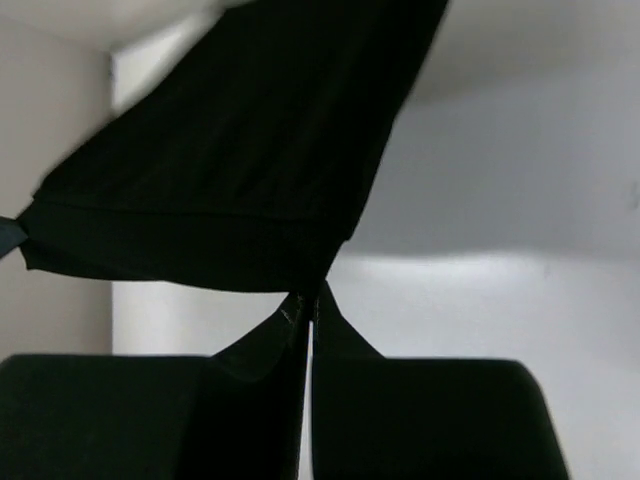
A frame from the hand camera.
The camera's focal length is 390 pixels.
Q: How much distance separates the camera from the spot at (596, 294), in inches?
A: 12.4
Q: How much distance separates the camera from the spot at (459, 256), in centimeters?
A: 37.8
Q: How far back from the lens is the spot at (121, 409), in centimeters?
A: 3.1
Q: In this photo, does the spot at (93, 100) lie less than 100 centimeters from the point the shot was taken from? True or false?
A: True.
